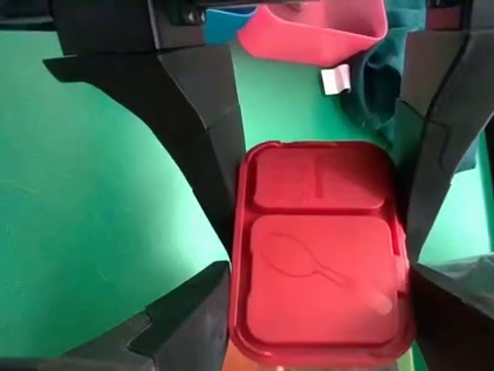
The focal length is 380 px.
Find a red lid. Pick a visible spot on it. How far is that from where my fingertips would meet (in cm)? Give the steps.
Where the fingertips would meet: pixel (325, 277), depth ~ 10.9 cm
Red lid: pixel (321, 315), depth ~ 9.4 cm
Ahead = object depth - fingertip depth = 9.4 - 10.9 = -1.5 cm
Right of the fingertips ~ -0.2 cm
Down from the fingertips ~ 0.7 cm
Distance = sqrt(ahead**2 + right**2 + down**2) = sqrt((-1.5)**2 + (-0.2)**2 + 0.7**2) = 1.7 cm
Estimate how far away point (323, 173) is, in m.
0.11
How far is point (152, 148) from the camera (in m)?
0.30
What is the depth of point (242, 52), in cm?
34.9
